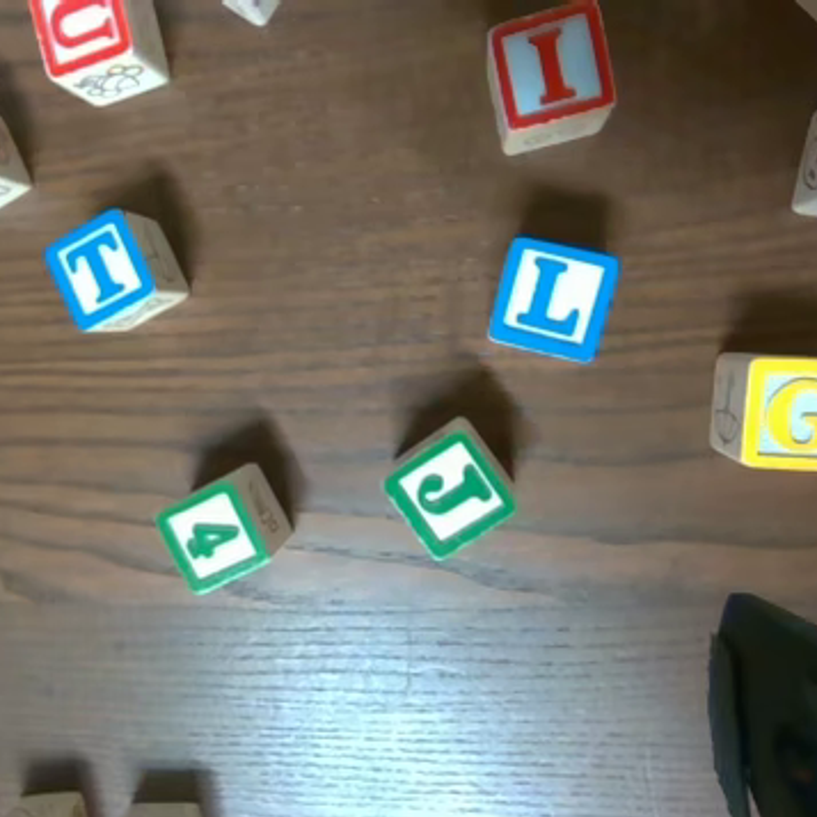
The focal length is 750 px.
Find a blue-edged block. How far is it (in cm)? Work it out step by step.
Position in the image: (561, 278)
Edge pixels: (499, 286), (608, 313)
Apparent size = sqrt((608 - 499)^2 + (313 - 286)^2) = 112 px
Actual size ≈ 3.1 cm
Distance from the camera = focal length * actual size / apparent size = 750 * 3.1 / 112 = 20.8 cm
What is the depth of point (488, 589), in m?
0.252
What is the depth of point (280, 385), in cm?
25.9
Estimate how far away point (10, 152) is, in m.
0.265
